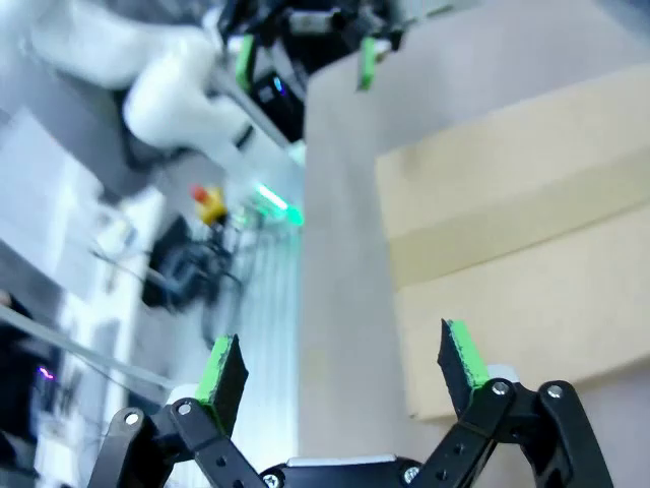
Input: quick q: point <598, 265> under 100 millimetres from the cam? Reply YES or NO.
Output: NO
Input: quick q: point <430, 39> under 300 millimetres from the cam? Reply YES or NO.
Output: NO
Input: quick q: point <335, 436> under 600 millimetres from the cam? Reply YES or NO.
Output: YES
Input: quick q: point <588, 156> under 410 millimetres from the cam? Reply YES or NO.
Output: YES
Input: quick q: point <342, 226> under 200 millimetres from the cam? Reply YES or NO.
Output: NO
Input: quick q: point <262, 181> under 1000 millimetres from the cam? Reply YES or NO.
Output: YES
